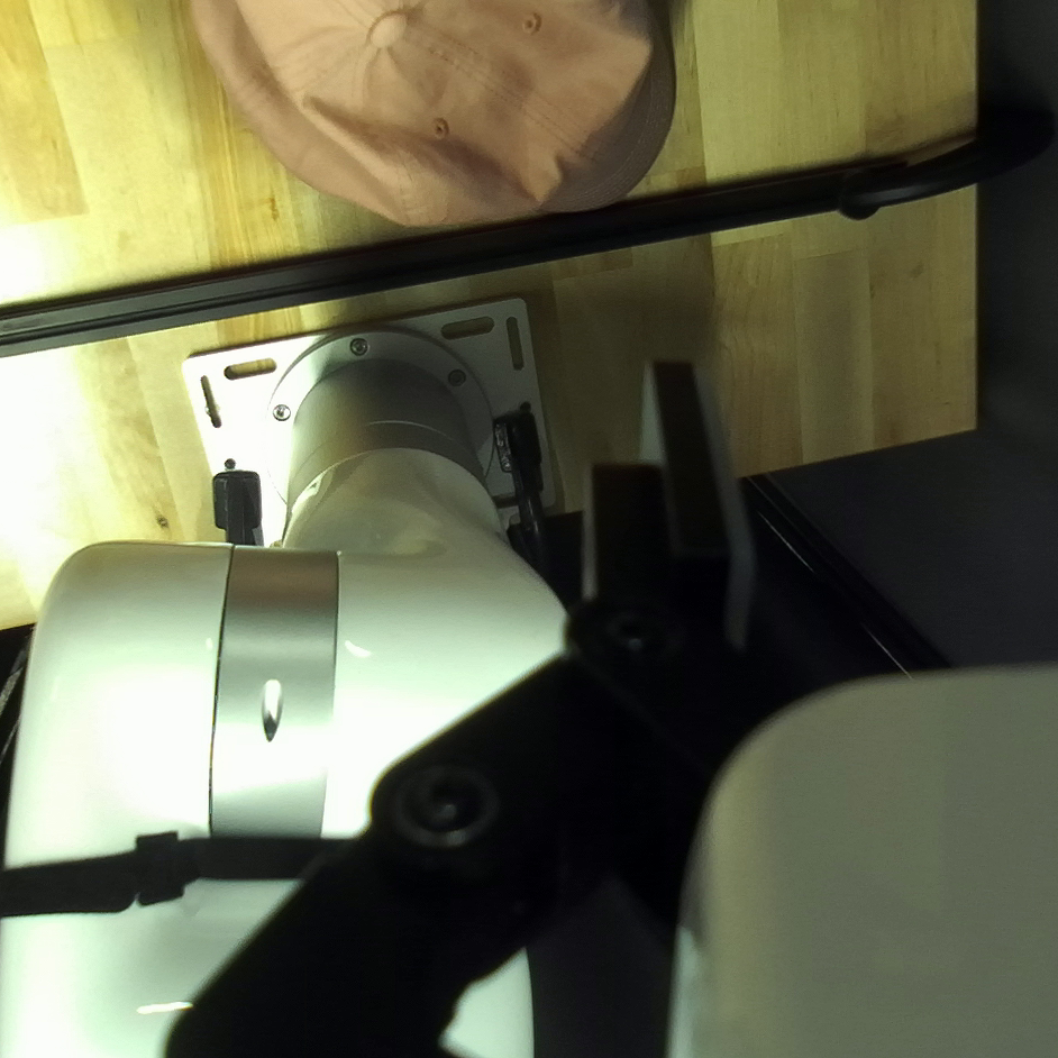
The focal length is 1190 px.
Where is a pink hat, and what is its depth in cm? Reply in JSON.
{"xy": [430, 32], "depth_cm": 46.7}
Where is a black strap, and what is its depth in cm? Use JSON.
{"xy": [78, 887], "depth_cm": 33.8}
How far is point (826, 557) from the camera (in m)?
1.062
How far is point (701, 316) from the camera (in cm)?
67.7
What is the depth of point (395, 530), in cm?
40.7
